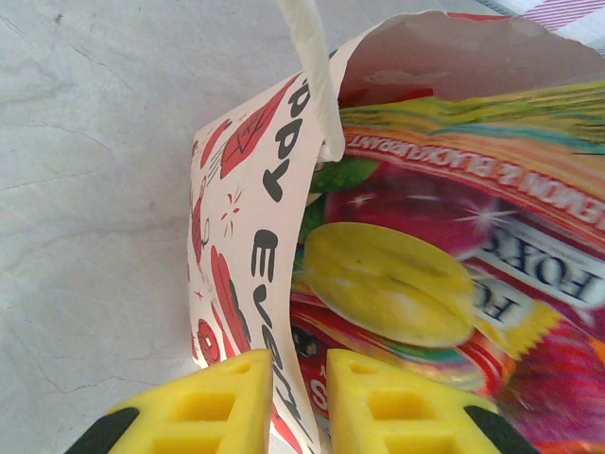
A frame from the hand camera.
Input: Measure the straight-line distance from the spot at pixel [264, 406] to the spot at pixel [137, 217]. In metres, please. Just the number.
Output: 0.269
Input: Measure the straight-line distance from the spot at pixel [38, 210] to the spot at pixel [125, 324]. In metres, please. Just the number.
Output: 0.110
Input: Measure the straight-line distance from the spot at pixel [192, 111] to the spot at pixel [137, 263]. In metres, please. Just the number.
Output: 0.141
